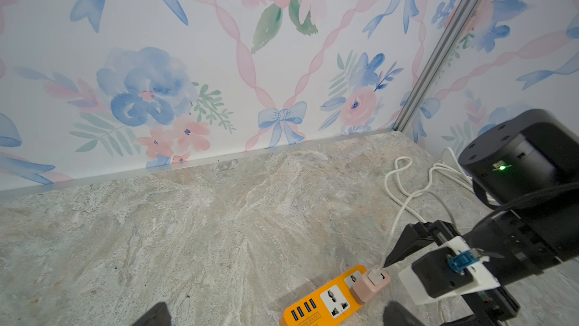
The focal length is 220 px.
### Check the wrist cam and decide if the hand goes up or down to aim at the orange power strip at x=312, y=321.
down

### Is the pink adapter at x=367, y=287 beyond where the jaws end up after a 2 inches advance along their pointing direction? Answer yes or no.
yes

### would 7.5 inches of forward travel leave the gripper short of the orange power strip at x=312, y=321
Answer yes or no.
no

### For alignment with the pink adapter at x=367, y=287, would you move the gripper left or right?
right

### Left or right: where is the orange power strip at x=312, y=321 relative to the jaws?
right

